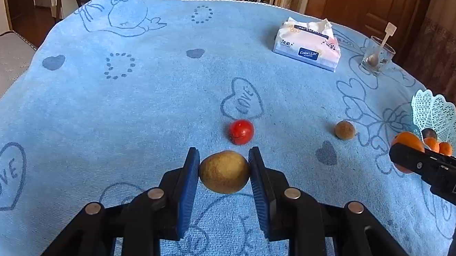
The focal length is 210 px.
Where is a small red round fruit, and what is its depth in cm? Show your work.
Position in the image: (242, 130)
Edges: (229, 134), (254, 129)
Size in the image = sqrt((254 - 229)^2 + (134 - 129)^2) = 25 px
Actual size ≈ 2.6 cm
Distance = focal length * actual size / size in the image = 210 * 2.6 / 25 = 21.8 cm
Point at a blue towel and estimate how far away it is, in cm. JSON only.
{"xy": [140, 78], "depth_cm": 27.8}
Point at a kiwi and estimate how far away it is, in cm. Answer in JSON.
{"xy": [225, 171], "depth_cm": 10.6}
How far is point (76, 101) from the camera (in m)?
0.209
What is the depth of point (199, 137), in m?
0.223
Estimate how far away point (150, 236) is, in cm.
5.3
